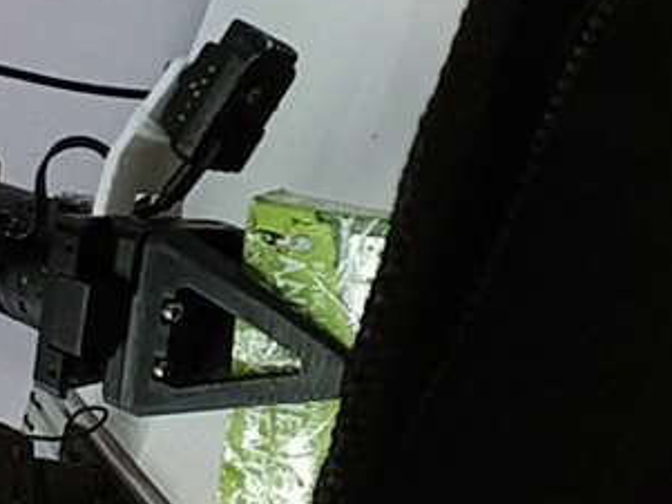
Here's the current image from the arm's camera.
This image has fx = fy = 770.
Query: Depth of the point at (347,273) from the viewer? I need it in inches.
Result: Estimated at 9.9 inches.
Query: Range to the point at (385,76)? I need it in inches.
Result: It's about 21.2 inches away.
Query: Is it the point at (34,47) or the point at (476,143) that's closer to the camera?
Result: That would be the point at (476,143).
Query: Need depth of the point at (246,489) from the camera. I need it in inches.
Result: 10.6 inches or so.
